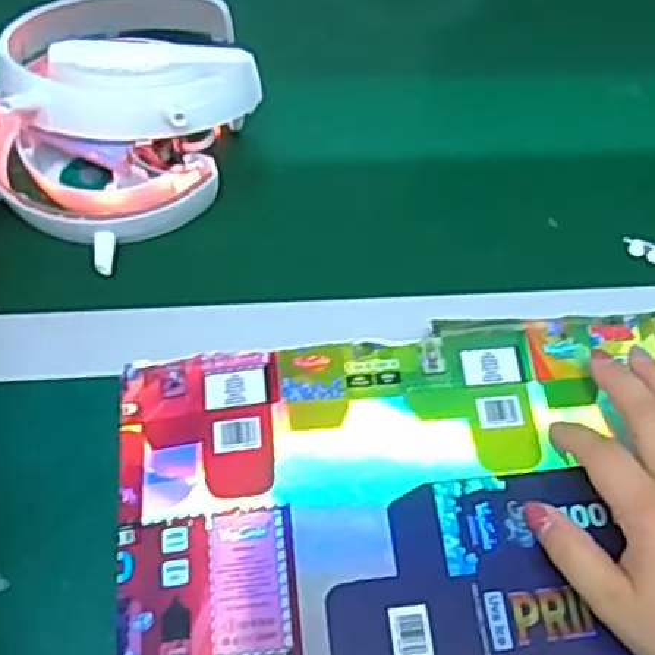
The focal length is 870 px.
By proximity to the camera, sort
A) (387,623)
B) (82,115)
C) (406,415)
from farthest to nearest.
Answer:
(82,115) > (406,415) > (387,623)

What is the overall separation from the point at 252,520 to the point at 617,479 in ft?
0.556

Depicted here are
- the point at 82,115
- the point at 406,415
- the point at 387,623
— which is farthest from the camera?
the point at 82,115

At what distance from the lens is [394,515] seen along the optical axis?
419mm

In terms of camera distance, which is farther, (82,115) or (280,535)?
(82,115)

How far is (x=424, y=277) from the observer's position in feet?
1.774

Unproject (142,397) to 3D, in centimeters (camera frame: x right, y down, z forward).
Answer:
(-9.4, 3.6, 45.0)

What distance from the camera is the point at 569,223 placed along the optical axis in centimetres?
53.1

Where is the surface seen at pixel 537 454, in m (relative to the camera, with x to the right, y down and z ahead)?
(0.107, 0.065, 0.438)

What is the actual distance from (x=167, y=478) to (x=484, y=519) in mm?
155

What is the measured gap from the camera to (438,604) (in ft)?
1.303

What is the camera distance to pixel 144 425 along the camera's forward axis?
44.3 cm

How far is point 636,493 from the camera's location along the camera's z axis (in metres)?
0.375

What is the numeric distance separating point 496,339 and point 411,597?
0.476 feet

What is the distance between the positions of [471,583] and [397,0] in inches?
21.57

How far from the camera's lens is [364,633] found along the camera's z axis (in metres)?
0.390

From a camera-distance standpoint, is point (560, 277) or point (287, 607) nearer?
point (287, 607)

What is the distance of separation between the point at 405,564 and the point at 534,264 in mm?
209

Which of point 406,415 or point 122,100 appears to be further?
point 122,100

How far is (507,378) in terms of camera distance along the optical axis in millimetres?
460

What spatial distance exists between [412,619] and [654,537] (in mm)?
113

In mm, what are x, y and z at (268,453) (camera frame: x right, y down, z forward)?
(-28, 62, 431)

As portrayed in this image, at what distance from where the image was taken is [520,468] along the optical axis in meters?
0.435
